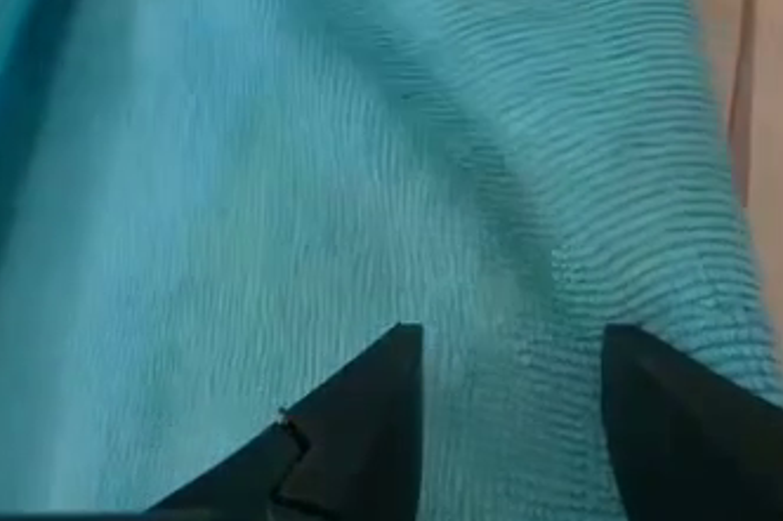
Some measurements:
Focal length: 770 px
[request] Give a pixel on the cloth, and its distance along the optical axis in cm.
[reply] <508, 380>, 11.2 cm
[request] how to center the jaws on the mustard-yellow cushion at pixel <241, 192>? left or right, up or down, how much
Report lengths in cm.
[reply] not in view
